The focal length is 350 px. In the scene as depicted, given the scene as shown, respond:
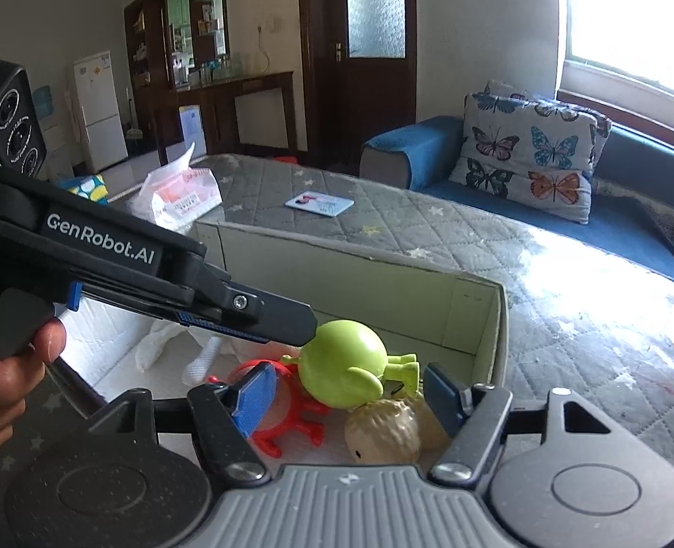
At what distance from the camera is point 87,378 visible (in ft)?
0.744

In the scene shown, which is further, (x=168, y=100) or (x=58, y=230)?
(x=168, y=100)

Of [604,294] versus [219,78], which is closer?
[604,294]

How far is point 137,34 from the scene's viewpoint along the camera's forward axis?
126.02 inches

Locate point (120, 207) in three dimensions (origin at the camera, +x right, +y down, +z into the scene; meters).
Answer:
(-0.403, -0.126, 0.557)

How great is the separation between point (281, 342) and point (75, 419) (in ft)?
0.746

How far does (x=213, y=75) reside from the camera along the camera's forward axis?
92.28 inches

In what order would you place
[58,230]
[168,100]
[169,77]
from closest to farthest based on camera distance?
1. [58,230]
2. [168,100]
3. [169,77]

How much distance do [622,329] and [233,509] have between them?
37.5 centimetres

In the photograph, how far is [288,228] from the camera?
447 mm

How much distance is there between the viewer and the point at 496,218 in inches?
18.00

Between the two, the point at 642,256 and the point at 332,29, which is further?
the point at 332,29

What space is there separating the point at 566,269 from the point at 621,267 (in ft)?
0.331

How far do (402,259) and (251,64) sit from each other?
282.1 centimetres

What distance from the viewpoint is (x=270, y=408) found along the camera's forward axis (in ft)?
0.591

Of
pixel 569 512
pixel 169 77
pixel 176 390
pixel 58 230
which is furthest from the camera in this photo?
pixel 169 77

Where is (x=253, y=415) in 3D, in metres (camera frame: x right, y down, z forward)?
(-0.026, 0.043, 0.099)

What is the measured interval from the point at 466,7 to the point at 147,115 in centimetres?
382.9

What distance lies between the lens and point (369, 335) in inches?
7.31

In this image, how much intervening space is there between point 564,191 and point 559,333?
1188 millimetres

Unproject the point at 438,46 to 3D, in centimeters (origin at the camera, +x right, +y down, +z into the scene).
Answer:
(54.2, -125.3, 158.2)

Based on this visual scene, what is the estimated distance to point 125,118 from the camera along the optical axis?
367.2cm

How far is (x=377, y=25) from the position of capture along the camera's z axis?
202.8cm
